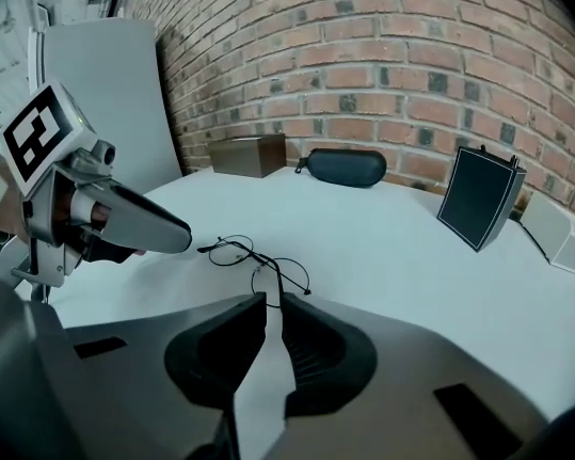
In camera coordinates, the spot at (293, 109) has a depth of 35 cm.
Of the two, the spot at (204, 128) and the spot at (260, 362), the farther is the spot at (204, 128).
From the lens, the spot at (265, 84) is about 34 cm away.
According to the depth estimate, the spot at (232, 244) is 20 cm from the camera.
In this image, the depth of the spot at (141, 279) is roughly 15 cm.
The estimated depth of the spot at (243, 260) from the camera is 18 cm.
